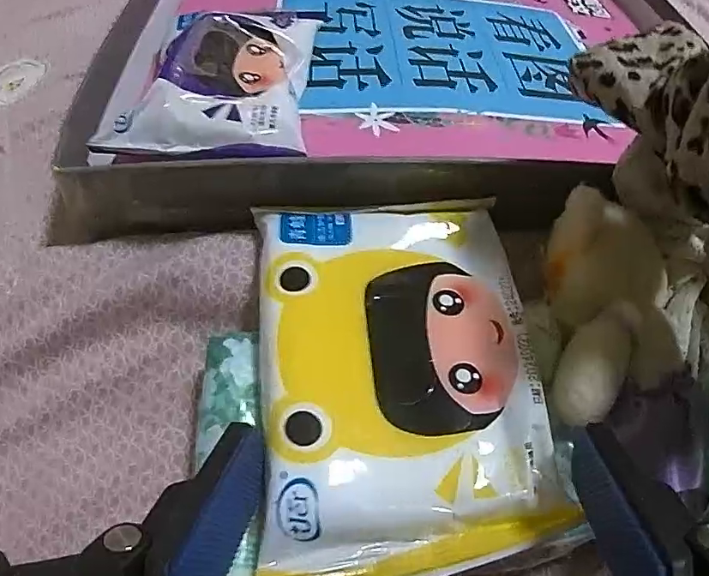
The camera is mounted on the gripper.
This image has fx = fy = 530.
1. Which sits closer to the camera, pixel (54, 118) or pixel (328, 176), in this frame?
Pixel (328, 176) is closest.
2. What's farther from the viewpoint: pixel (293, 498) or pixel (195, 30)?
Pixel (195, 30), it's more distant.
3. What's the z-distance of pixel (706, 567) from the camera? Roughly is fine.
59 millimetres from the camera.
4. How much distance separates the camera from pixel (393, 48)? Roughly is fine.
Around 237 millimetres.
